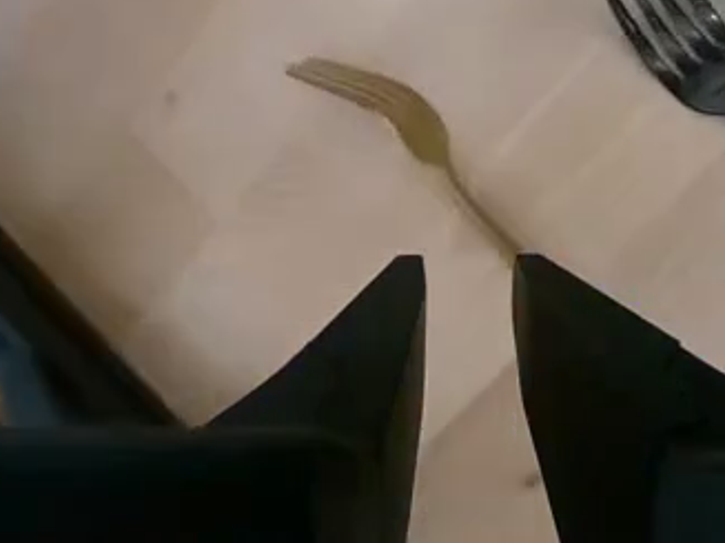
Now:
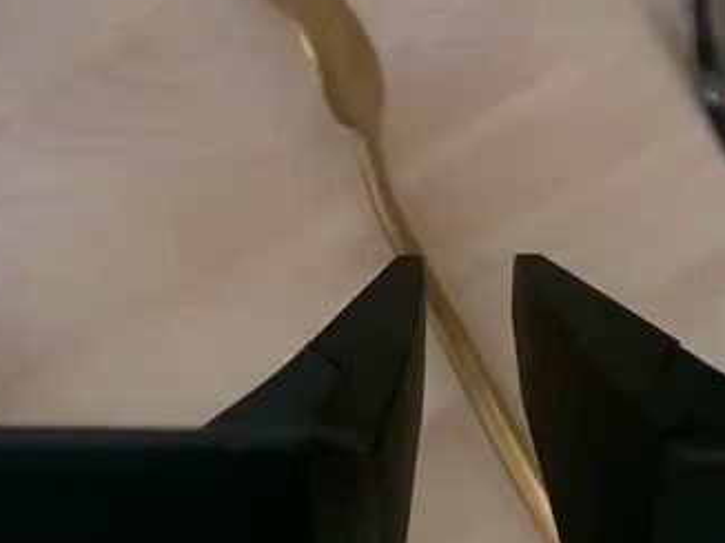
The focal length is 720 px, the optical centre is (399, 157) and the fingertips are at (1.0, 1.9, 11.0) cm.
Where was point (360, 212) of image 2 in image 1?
[452, 214]
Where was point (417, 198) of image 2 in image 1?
[487, 192]
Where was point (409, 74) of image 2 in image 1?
[459, 114]
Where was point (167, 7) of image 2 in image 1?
[301, 126]
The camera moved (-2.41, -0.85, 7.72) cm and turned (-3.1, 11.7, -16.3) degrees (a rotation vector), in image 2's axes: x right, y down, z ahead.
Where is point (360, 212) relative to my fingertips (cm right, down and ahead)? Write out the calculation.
Match in image 1: (452, 214)
Lens distortion: small
Without the rotation = (452, 214) rotated by (3.1, -11.7, 16.3) degrees = (294, 167)
Disparity in x = 294 - 360 = -66 px
Pixels from centre = 294 - 399 = -105 px
Depth = (focal length * move right - pixels from centre * move ahead) / disparity = (720 * (-2.41) - (-105) * 7.72) / (-66) = (-1735.2 - (-810.6)) / (-66) = -924.6 / (-66) = 14.0 cm
Right of the camera = (x - centre x) * depth / focal length = (360 - 399) * 14.0 / 720 = -0.8 cm
Down from the camera = (y - centre y) * depth / focal length = (212 - 157) * 14.0 / 720 = 1.1 cm
Offset = (right, down, depth) - fingertips = (-0.8, 1.1, 14.0) - (1.0, 1.9, 11.0) = (-1.8, -0.8, 3.0) cm
Between the fingers? no
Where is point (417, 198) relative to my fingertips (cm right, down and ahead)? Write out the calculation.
Match in image 1: (487, 192)
Lens distortion: small
Without the rotation = (487, 192) rotated by (3.1, -11.7, 16.3) degrees = (334, 156)
Disparity in x = 334 - 417 = -83 px
Pixels from centre = 334 - 399 = -65 px
Depth = (focal length * move right - pixels from centre * move ahead) / disparity = (720 * (-2.41) - (-65) * 7.72) / (-83) = (-1735.2 - (-501.8)) / (-83) = -1233.4 / (-83) = 14.9 cm
Right of the camera = (x - centre x) * depth / focal length = (417 - 399) * 14.9 / 720 = 0.4 cm
Down from the camera = (y - centre y) * depth / focal length = (198 - 157) * 14.9 / 720 = 0.8 cm
Offset = (right, down, depth) - fingertips = (0.4, 0.8, 14.9) - (1.0, 1.9, 11.0) = (-0.6, -1.1, 3.9) cm
Between the fingers? no
